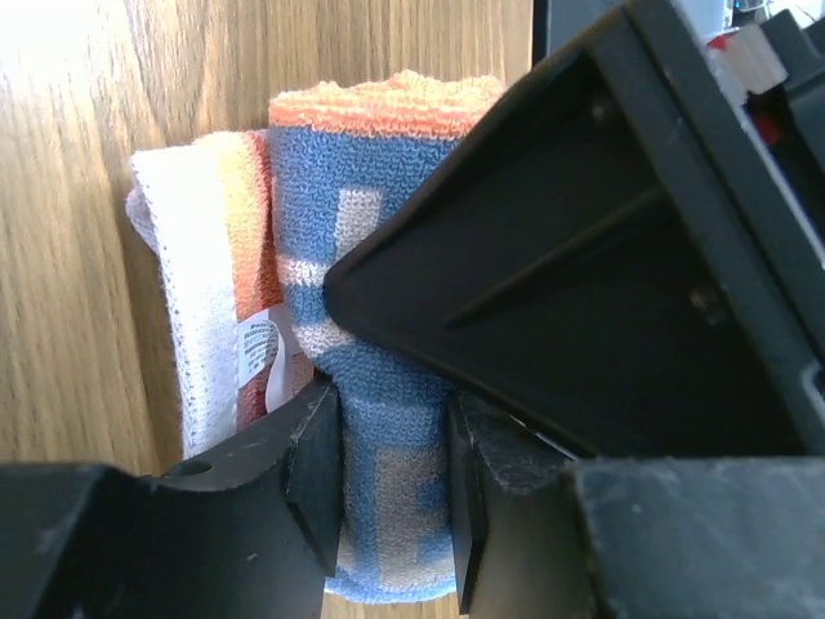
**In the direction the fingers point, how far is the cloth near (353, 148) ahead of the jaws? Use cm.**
Estimated 1.7 cm.

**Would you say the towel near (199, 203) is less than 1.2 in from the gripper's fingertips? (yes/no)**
no

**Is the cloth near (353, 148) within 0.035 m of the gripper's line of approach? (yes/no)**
no

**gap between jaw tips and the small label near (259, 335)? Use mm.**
About 42 mm from the small label near (259, 335).

